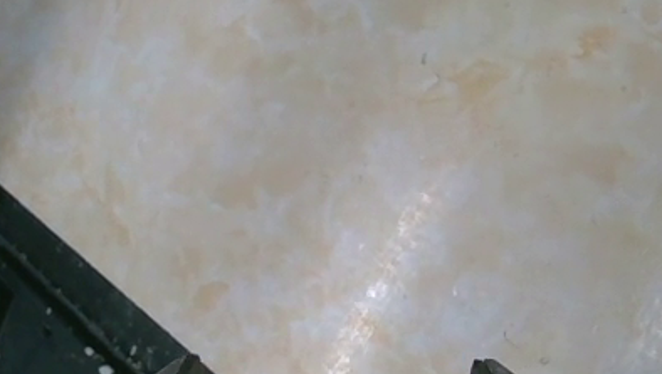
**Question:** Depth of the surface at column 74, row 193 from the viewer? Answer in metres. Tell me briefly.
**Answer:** The range from the camera to the surface at column 74, row 193 is 0.439 meters.

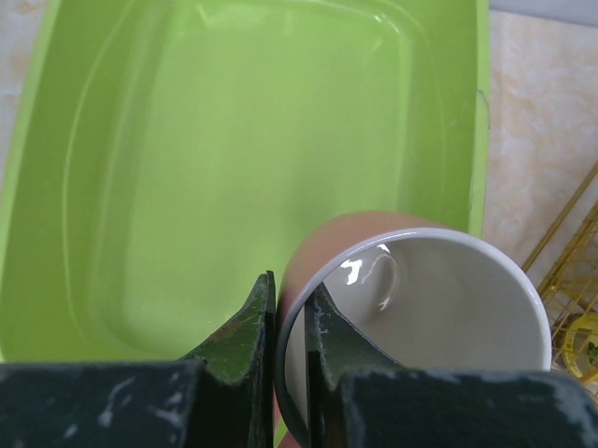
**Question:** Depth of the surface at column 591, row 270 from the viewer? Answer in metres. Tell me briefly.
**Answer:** The range from the camera to the surface at column 591, row 270 is 0.280 meters.

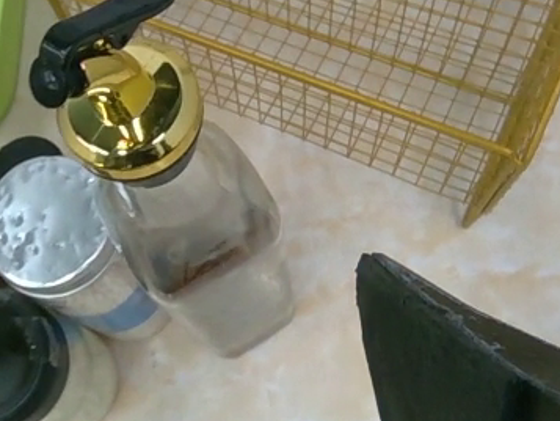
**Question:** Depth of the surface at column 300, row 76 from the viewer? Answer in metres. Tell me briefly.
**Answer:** The range from the camera to the surface at column 300, row 76 is 0.334 meters.

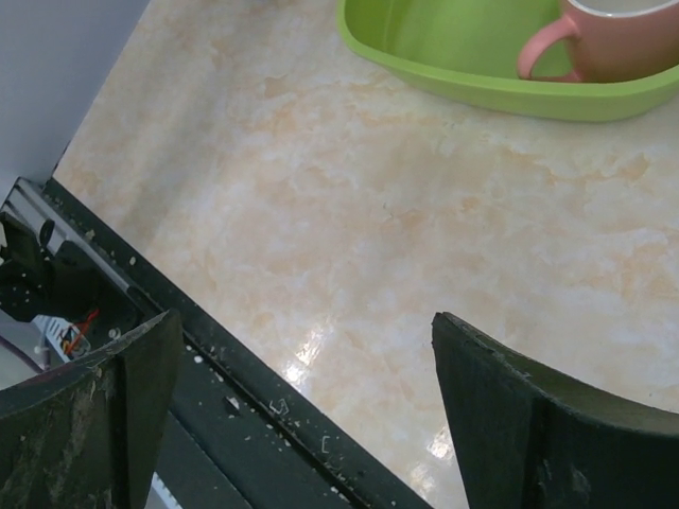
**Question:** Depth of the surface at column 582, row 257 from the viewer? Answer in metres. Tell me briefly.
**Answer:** The range from the camera to the surface at column 582, row 257 is 0.326 meters.

